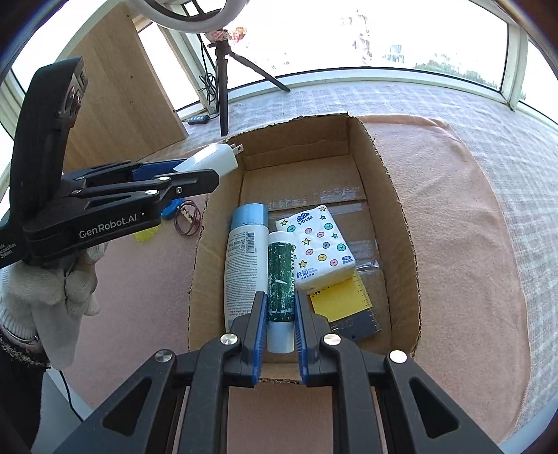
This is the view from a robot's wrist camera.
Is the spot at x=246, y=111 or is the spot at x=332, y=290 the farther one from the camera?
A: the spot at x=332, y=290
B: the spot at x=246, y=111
B
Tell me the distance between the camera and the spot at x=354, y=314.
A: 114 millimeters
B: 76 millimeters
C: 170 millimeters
C
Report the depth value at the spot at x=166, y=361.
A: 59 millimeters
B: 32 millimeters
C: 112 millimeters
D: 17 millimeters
A
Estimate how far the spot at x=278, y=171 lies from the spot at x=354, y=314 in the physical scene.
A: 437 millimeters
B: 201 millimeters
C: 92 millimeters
B
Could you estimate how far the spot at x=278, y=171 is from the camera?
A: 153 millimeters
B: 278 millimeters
B
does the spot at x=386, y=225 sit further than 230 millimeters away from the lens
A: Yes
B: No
B
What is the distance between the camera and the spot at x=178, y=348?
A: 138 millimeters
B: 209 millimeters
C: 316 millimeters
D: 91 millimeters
B
